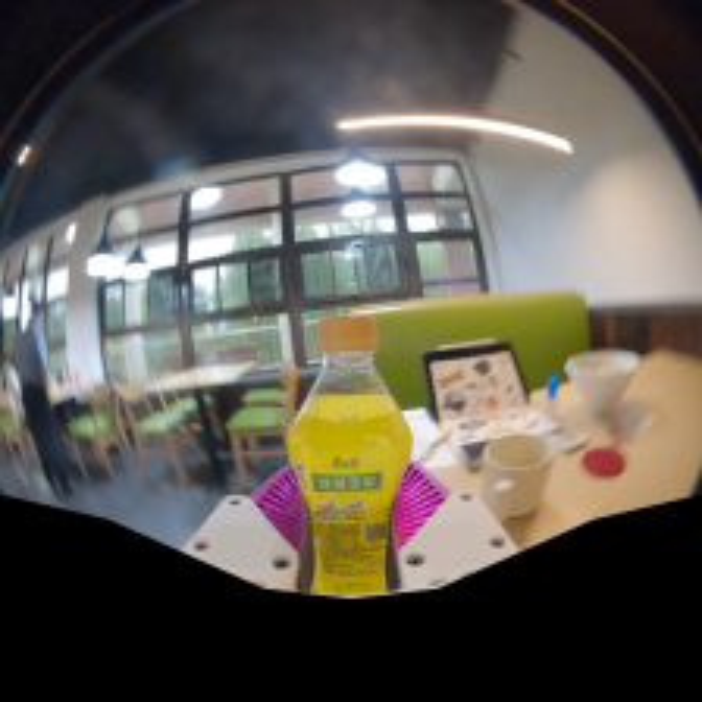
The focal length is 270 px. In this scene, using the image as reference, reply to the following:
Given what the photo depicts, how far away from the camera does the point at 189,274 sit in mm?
2782

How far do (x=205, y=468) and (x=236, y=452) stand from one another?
25.29 inches

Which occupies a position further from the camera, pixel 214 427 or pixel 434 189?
pixel 434 189

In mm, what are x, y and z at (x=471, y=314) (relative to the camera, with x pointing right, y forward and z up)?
(550, 1179, 160)

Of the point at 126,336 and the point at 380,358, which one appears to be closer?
the point at 380,358

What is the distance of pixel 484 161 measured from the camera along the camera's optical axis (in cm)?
231.5

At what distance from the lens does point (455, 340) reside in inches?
46.88

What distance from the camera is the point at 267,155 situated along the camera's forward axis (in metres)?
2.577

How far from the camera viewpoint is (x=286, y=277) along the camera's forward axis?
3.025 meters

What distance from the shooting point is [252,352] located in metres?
3.071

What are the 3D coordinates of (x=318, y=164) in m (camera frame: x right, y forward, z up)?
(-0.427, 2.794, 2.280)

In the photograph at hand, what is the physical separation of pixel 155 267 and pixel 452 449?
369.2 centimetres

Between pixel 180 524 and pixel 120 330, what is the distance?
2.873 meters

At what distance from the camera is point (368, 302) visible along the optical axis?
10.162 feet

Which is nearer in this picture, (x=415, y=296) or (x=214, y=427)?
(x=214, y=427)

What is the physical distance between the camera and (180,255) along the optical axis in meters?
2.719

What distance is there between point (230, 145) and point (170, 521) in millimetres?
3586

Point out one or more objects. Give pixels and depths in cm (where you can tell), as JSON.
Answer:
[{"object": "white cup", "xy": [512, 477], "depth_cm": 20.9}, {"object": "yellow bottle", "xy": [349, 471]}]
